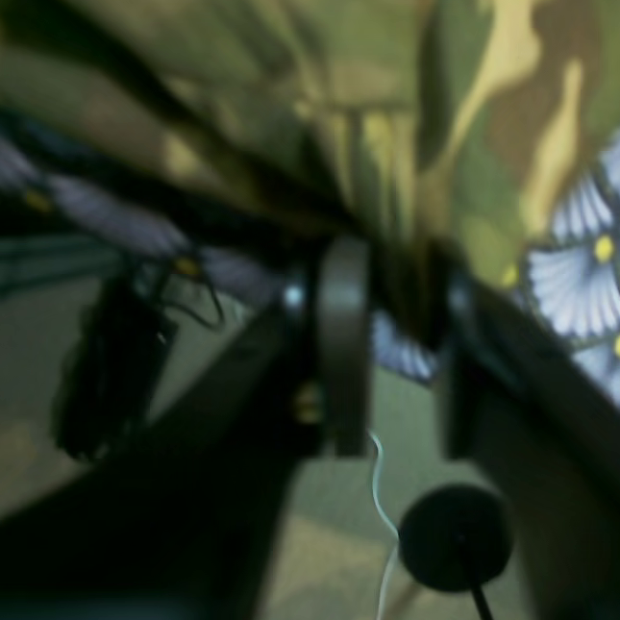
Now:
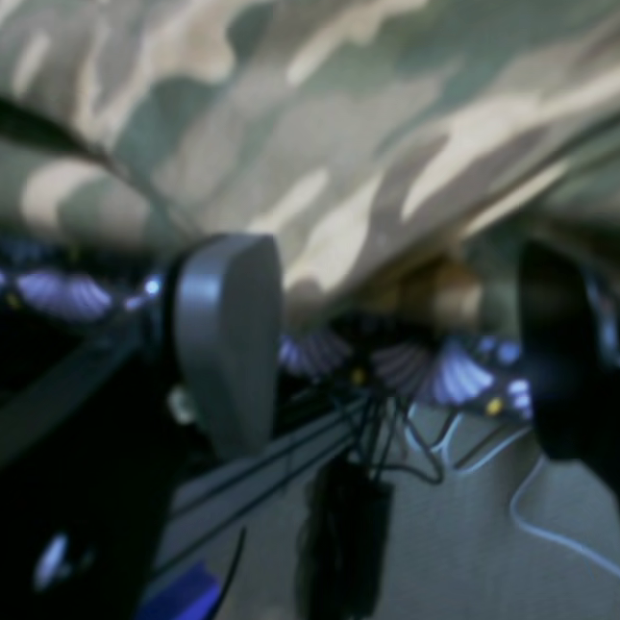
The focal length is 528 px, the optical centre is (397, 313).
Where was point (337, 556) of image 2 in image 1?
[101, 381]
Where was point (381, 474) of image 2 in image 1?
[164, 310]
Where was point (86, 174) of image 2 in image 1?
out of view
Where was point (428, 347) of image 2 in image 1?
out of view
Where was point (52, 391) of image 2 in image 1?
on the gripper
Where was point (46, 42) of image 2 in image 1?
out of view
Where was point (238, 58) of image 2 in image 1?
out of view
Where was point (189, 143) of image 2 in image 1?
out of view
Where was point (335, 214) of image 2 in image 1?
out of view
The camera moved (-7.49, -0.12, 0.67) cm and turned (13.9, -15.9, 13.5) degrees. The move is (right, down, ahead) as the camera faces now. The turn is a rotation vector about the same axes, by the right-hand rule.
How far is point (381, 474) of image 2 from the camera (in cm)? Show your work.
Same point in image 1: (164, 310)
Lens distortion: small
Without the rotation = (164, 310) rotated by (-13.9, 15.9, -13.5) degrees = (338, 472)
Disparity in x = 338 - 381 = -43 px
Pixels from centre = 338 - 397 = -59 px
Depth = (focal length · move right - pixels from centre · move ahead) / disparity = (528 · (-7.49) - (-59) · 0.67) / (-43) = (-3954.72 - (-39.53)) / (-43) = -3915.19 / (-43) = 91.1 cm
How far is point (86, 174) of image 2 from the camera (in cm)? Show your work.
Same point in image 1: out of view, so can't triangulate
Estimated depth ≈ 15.0 cm
